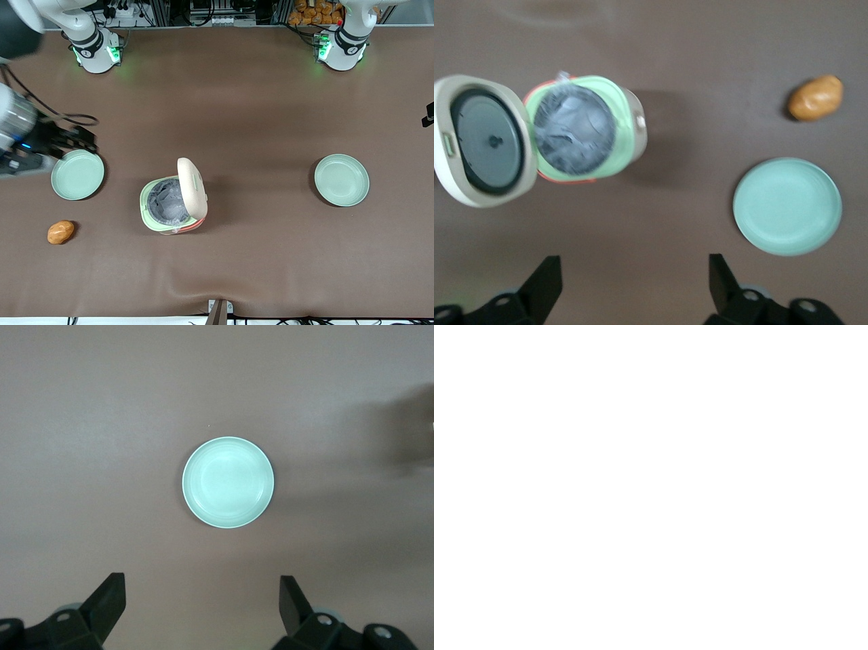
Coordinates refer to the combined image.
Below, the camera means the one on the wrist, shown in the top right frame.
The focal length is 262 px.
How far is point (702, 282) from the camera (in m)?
0.595
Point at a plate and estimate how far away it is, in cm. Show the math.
Position in the image: (788, 206)
Edge pixels: (732, 207), (842, 207)
Size in the image = 842 - 732 = 110 px
Actual size ≈ 20.5 cm
Depth = focal length × actual size / size in the image = 262 × 20.5 / 110 = 48.8 cm
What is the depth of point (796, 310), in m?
0.090
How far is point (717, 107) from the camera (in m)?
0.532
